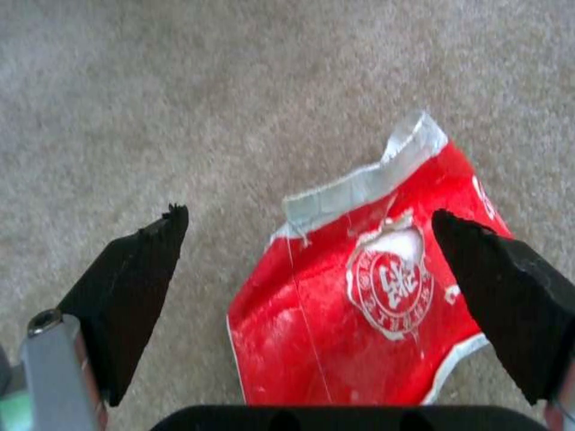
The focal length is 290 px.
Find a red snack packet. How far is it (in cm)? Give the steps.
Location: (348, 315)
Edges: (241, 379), (493, 209)
Size in the image = √((493 − 241)² + (379 − 209)²) = 304 px
Actual size ≈ 14.4 cm
Distance from the camera = focal length × actual size ÷ size in the image = 290 × 14.4 ÷ 304 = 13.7 cm
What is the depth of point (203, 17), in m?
0.25
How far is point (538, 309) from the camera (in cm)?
7.4
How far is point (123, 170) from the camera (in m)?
0.20
